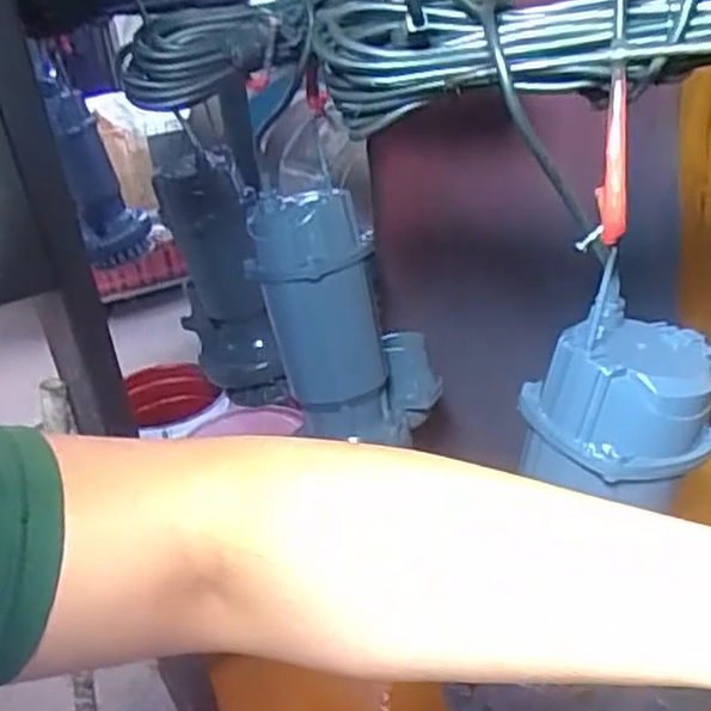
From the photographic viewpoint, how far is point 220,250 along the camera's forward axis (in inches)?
47.34

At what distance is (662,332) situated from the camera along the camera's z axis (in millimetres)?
634

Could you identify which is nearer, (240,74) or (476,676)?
(476,676)

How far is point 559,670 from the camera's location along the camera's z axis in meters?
0.31

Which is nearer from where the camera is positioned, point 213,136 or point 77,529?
point 77,529

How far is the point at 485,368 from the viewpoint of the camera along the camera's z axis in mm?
1231

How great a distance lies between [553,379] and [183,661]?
771mm

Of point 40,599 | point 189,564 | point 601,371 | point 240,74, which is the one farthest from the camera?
point 240,74

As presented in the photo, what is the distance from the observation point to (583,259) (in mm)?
1246

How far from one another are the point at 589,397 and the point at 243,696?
894 mm

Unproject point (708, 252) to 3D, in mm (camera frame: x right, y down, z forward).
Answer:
(622, -180, 1435)

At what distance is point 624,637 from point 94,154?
6.046 feet

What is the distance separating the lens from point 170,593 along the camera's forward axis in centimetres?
32.5

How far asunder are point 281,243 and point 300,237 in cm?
2.4

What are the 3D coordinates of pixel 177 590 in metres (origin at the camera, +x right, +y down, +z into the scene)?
(-0.073, 0.097, 0.326)

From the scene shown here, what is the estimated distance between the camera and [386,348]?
1.06m

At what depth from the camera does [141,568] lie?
318mm

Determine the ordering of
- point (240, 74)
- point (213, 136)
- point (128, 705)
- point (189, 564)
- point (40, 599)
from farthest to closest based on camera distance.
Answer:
point (128, 705)
point (213, 136)
point (240, 74)
point (189, 564)
point (40, 599)

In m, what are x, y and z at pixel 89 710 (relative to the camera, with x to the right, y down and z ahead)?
(-0.429, 0.572, 1.269)

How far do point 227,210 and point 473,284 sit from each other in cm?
39.3

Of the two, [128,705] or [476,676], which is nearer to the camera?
[476,676]

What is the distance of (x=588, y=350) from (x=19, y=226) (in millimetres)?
515

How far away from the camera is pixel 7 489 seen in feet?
0.98
